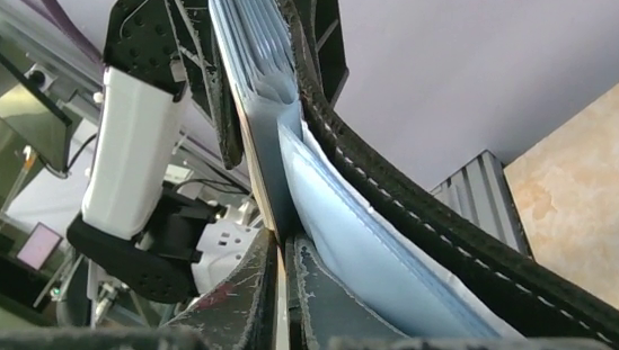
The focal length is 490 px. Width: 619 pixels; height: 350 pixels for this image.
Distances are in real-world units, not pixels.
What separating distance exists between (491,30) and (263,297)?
0.618 meters

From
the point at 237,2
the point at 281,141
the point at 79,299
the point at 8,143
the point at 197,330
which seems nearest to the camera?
the point at 197,330

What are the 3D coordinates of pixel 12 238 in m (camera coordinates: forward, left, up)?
(4.323, 2.682, -0.571)

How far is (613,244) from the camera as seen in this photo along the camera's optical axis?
466 millimetres

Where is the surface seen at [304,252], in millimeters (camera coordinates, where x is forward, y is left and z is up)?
(115, 1, -18)

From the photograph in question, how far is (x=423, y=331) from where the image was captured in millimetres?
83

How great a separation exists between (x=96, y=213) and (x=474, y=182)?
50.6 centimetres

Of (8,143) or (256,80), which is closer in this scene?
(256,80)

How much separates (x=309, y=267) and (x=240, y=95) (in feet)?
0.133

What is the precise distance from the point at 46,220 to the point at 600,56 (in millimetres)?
3757

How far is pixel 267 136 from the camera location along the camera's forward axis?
0.106m

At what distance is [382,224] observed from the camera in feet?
0.275

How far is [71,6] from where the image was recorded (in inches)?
26.07

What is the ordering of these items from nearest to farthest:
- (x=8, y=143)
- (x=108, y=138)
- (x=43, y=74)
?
(x=108, y=138) < (x=43, y=74) < (x=8, y=143)

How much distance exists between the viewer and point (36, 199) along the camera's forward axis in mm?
3528

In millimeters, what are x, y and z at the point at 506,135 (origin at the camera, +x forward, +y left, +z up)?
(707, -284, 57)

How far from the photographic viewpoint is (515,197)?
0.618 meters

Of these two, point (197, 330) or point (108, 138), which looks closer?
point (197, 330)

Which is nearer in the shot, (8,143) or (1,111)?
(1,111)

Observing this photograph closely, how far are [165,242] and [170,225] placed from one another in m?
0.020

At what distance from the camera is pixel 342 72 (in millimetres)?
211

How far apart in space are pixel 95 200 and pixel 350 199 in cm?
39.0

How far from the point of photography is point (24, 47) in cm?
68.7
